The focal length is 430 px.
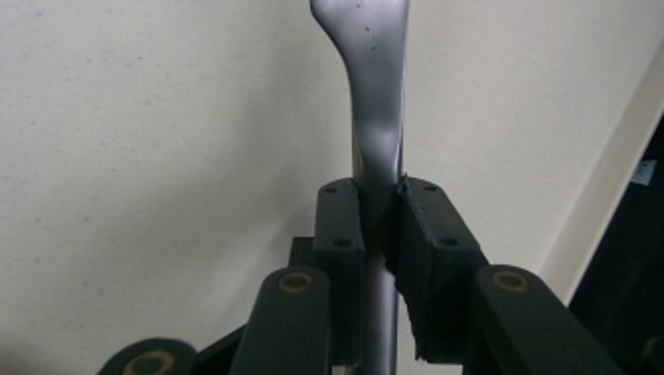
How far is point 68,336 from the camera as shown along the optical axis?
11.0 centimetres

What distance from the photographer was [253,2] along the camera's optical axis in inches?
5.01

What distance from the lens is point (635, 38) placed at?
225 mm

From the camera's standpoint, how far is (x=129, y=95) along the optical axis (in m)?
0.113

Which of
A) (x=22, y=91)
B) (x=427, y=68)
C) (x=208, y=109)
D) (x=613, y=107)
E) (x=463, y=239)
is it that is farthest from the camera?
(x=613, y=107)

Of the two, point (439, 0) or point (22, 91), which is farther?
point (439, 0)

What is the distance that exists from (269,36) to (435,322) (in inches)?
3.79

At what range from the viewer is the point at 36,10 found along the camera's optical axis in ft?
0.337

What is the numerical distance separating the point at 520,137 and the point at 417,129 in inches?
2.26

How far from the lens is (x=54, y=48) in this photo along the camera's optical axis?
0.105 metres

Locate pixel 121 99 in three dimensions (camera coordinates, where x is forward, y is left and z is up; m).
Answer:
(0.113, 0.055, 0.023)

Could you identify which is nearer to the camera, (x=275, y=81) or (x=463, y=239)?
(x=463, y=239)

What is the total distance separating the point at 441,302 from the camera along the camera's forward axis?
0.074 metres

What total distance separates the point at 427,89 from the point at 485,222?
0.061 meters

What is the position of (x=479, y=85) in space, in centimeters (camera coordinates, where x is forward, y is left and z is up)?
(16.8, -5.9, 4.0)

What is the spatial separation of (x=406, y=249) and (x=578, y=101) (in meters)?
0.161

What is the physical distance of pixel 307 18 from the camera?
13.4 centimetres

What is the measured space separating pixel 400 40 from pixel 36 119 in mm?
88

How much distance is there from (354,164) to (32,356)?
9.2 cm

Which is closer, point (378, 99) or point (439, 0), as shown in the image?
point (378, 99)

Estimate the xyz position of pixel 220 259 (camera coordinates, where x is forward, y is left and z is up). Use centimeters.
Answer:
(12.8, 3.3, -2.1)

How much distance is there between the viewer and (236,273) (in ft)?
0.428

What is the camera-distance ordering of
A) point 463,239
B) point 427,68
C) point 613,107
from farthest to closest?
point 613,107 → point 427,68 → point 463,239
